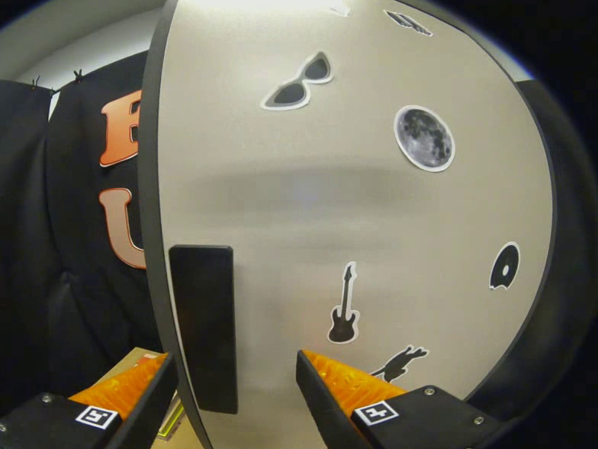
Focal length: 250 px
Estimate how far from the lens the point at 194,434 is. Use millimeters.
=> 306 mm.
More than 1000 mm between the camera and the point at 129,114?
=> No.
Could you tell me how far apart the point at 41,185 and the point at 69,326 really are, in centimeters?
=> 66.4 cm.
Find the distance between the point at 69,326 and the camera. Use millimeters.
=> 559 mm.
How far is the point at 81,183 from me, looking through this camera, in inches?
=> 25.1 in.
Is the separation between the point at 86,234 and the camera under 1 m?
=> Yes.
